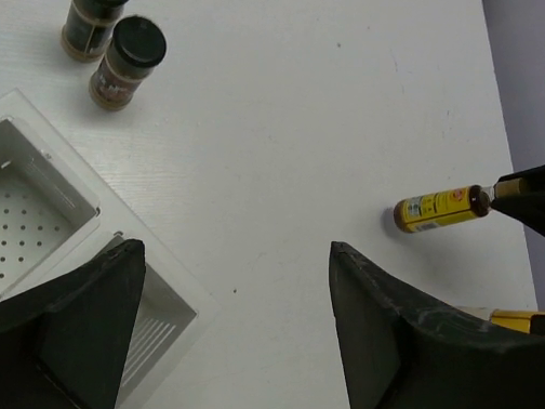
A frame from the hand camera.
> Camera-to-spot at pixel (291, 287) range?
1: 10.7 inches 2: 33.2 inches 3: 58.4 inches 4: 18.8 inches
4
> Tell me how far into the scene the spot at pixel (51, 218) sits, measured from the camera.
1: 13.1 inches 2: 6.0 inches
1
> Tell me how far into the scene the spot at pixel (473, 256) sits, measured from the camera.
1: 10.6 inches 2: 26.4 inches 3: 41.5 inches 4: 16.7 inches
2
> Which is the more distant of the spot at pixel (474, 147) and the spot at pixel (48, 84)?
1: the spot at pixel (474, 147) 2: the spot at pixel (48, 84)
1
> For this image, determine the depth of the spot at pixel (323, 114).
1: 21.4 inches 2: 41.4 inches
1
> Would you say the spot at pixel (234, 382) lies more than 30 inches from where the camera is?
1: Yes 2: No
2
